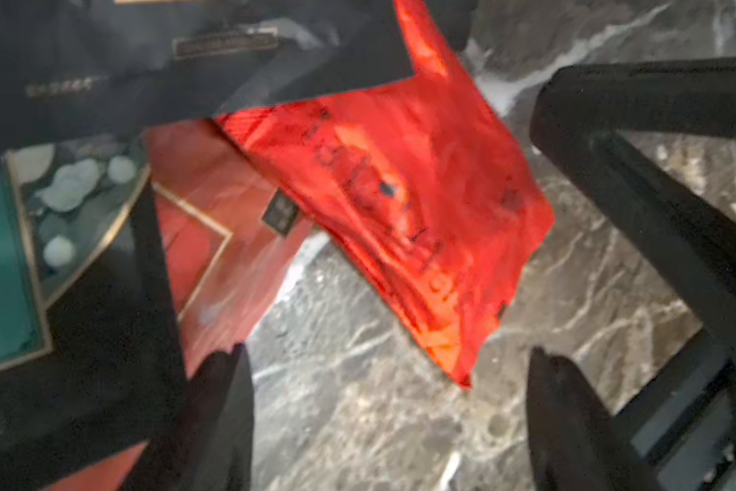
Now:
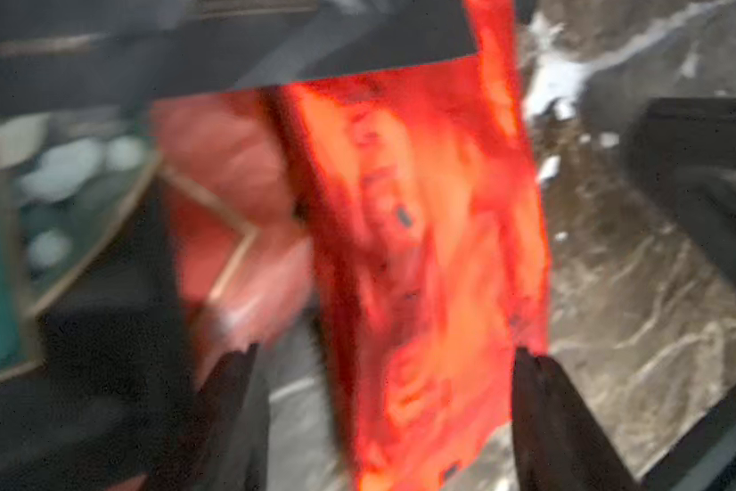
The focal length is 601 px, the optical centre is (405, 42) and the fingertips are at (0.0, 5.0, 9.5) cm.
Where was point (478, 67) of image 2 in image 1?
[419, 86]
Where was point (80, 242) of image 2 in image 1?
[85, 245]
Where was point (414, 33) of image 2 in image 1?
[363, 61]
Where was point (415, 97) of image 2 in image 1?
[368, 113]
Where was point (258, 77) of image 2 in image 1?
[233, 104]
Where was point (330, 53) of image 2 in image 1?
[292, 81]
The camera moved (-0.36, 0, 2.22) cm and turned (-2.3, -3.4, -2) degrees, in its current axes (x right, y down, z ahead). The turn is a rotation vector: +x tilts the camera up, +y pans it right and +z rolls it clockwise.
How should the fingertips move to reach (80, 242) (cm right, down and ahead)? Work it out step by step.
Match in image 1: (85, 245)
Lens distortion: small
Corrected for the turn = (85, 245) rotated by (2.3, 3.4, 2) degrees = (127, 203)
Shift in x = 127 - 80 = 47 px
Pixels from centre = 127 - 405 = -278 px
Depth = (focal length * move right - pixels from centre * move ahead) / shift = (601 * (-0.36) - (-278) * 2.22) / 47 = (-216.36 - (-617.16)) / 47 = 400.8 / 47 = 8.5 cm
Right of the camera = (x - centre x) * depth / focal length = (80 - 405) * 8.5 / 601 = -4.6 cm
Down from the camera = (y - centre y) * depth / focal length = (242 - 42) * 8.5 / 601 = 2.8 cm
Offset = (right, down, depth) - fingertips = (-4.6, 2.8, 8.5) - (0.0, 5.0, 9.5) = (-4.6, -2.2, -1.0) cm
Between the fingers? no
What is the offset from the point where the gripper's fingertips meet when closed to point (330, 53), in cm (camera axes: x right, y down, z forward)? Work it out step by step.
Match in image 1: (292, 81)
Lens distortion: small
Corrected for the turn = (292, 81) rotated by (2.3, 3.4, 2) degrees = (328, 53)
Shift in x = 328 - 330 = -2 px, too small to triangulate
Estimated depth ≈ 10.0 cm
Right of the camera = (x - centre x) * depth / focal length = (330 - 405) * 10.0 / 601 = -1.2 cm
Down from the camera = (y - centre y) * depth / focal length = (53 - 42) * 10.0 / 601 = 0.2 cm
Offset = (right, down, depth) - fingertips = (-1.2, 0.2, 10.0) - (0.0, 5.0, 9.5) = (-1.2, -4.8, 0.5) cm
Between the fingers? no
